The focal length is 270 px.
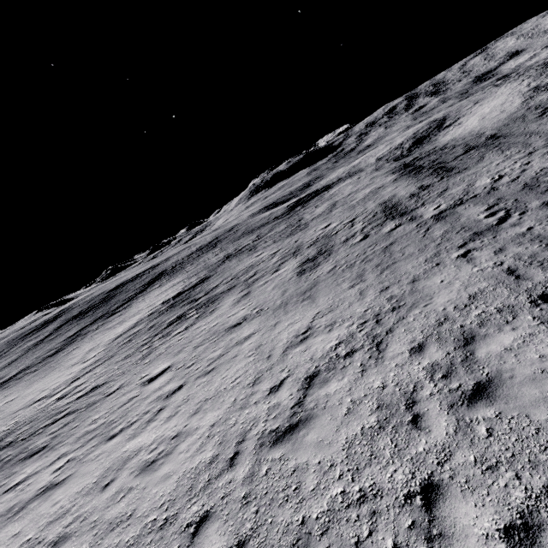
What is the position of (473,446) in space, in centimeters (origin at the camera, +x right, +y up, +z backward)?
(321, -277, -439)

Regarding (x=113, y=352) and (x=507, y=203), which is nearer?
(x=507, y=203)

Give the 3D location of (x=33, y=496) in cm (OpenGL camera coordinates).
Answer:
(-763, -706, -870)

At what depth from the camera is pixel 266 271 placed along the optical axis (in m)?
22.9

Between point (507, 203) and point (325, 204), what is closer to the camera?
point (507, 203)

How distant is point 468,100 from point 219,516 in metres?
74.2

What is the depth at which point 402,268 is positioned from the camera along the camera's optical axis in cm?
1216

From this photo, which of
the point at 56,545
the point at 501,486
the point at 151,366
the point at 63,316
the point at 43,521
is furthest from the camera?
the point at 63,316

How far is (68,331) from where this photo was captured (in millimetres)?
43625

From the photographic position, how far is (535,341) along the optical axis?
5785 millimetres

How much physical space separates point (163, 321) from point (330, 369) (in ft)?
65.6

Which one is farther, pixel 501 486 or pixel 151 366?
pixel 151 366

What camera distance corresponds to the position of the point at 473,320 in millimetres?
7207

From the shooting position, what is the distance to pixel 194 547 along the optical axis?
4828 millimetres

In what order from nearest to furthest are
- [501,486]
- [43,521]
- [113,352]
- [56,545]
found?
[501,486] → [56,545] → [43,521] → [113,352]

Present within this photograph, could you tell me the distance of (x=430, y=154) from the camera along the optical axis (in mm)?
33938

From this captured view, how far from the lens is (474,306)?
302 inches

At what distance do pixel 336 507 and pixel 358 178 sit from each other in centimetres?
4532

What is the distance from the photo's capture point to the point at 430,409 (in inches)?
211

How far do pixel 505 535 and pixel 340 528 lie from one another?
6.84 feet

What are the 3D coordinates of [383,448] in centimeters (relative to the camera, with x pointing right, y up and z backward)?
(200, -319, -502)

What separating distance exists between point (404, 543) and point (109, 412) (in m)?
12.8

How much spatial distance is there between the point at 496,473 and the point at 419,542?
148cm
